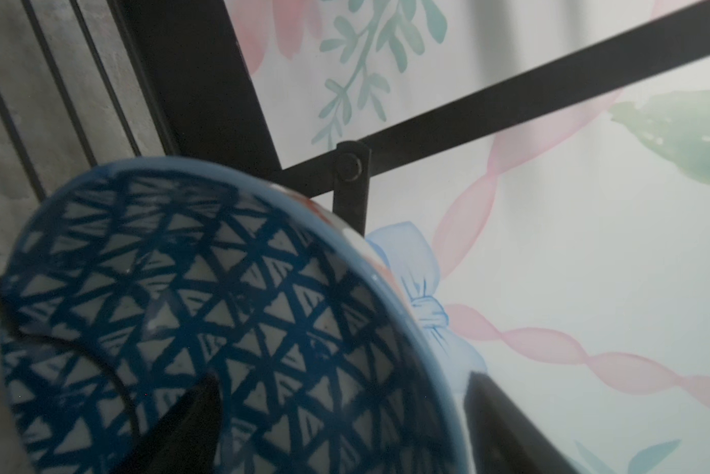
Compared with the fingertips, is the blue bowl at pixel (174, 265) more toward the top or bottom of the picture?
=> Top.
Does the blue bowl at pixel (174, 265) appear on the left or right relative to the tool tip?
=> Left.
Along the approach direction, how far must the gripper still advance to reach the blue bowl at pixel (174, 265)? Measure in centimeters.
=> 3.1 cm.
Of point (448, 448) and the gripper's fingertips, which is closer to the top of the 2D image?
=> The gripper's fingertips.
